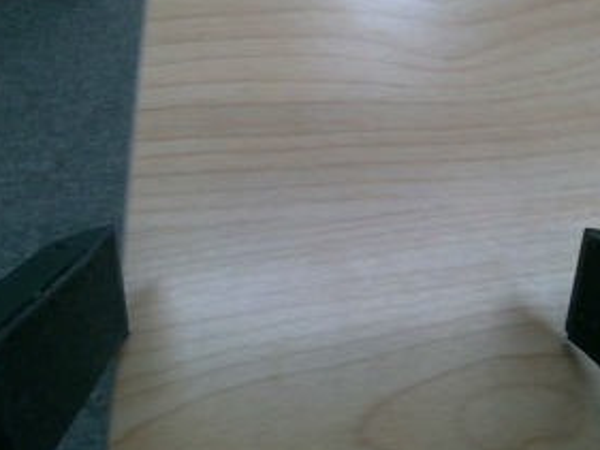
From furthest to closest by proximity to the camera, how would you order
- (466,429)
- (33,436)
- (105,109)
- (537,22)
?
1. (105,109)
2. (537,22)
3. (466,429)
4. (33,436)

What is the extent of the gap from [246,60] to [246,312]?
0.074 meters

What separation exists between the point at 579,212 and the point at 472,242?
29 millimetres

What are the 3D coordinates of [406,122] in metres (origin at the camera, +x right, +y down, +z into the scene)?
(0.028, -0.027, 0.123)

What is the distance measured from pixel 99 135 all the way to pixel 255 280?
0.932 m

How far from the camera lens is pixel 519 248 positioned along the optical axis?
106 millimetres

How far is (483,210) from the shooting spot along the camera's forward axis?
11.1 centimetres

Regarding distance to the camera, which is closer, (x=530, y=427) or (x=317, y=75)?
(x=530, y=427)

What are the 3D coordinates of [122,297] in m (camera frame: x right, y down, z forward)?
(-0.032, 0.013, 0.083)

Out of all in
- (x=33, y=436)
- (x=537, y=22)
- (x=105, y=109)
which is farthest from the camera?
(x=105, y=109)

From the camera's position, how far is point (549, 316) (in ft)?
0.325

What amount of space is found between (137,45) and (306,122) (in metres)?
1.059

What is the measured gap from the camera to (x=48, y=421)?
6.3 centimetres

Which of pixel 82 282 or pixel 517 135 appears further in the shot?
pixel 517 135

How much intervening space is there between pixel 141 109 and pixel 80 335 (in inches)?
2.86

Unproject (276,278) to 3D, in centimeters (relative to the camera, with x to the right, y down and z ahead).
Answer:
(-0.5, 1.2, 10.3)

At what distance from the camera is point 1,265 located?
804 millimetres

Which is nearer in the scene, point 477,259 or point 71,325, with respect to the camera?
point 71,325

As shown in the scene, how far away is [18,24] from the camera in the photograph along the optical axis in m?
1.072

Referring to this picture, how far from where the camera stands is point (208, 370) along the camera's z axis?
0.094 metres

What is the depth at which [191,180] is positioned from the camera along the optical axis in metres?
0.114

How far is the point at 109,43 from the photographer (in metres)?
1.044
